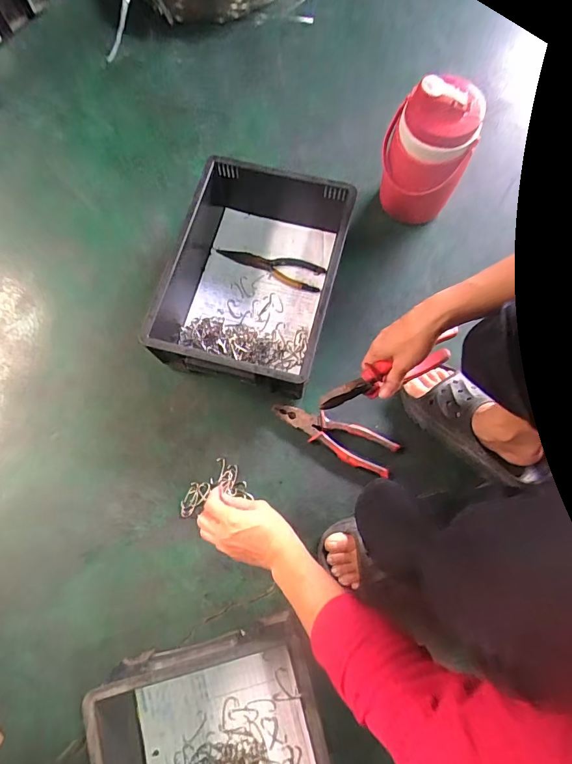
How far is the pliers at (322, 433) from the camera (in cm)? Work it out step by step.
Edges: (274, 412), (388, 469)
True span across the view ~ 19.8 cm
Span in pixels = sqrt((388 - 274)**2 + (469 - 412)**2) = 127 px
Focal length ~ 430 px
Distance = focal length * true span / span in pixels = 430 * 19.8 / 127 = 67.0 cm
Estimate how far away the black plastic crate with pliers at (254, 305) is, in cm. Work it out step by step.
Edges: (272, 168), (217, 374)
True span across the view ~ 34.3 cm
Span in pixels = sqrt((272 - 217)**2 + (374 - 168)**2) = 213 px
Distance = focal length * true span / span in pixels = 430 * 34.3 / 213 = 69.2 cm
